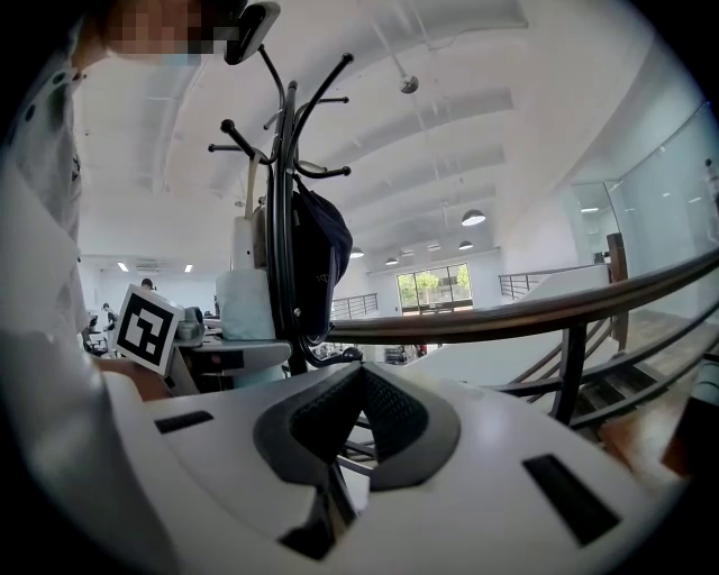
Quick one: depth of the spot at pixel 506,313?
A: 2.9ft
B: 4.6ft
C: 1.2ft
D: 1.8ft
C: 1.2ft

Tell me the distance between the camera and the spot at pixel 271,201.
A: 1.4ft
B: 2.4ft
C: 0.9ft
C: 0.9ft

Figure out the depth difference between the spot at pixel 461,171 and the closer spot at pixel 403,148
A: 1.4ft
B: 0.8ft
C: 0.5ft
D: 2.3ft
A: 1.4ft

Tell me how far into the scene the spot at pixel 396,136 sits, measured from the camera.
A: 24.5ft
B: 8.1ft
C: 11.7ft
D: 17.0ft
B: 8.1ft

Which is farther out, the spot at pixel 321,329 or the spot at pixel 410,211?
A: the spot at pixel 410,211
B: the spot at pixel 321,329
A: the spot at pixel 410,211

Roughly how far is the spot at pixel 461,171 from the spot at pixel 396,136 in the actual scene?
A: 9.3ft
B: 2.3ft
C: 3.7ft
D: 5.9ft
D: 5.9ft

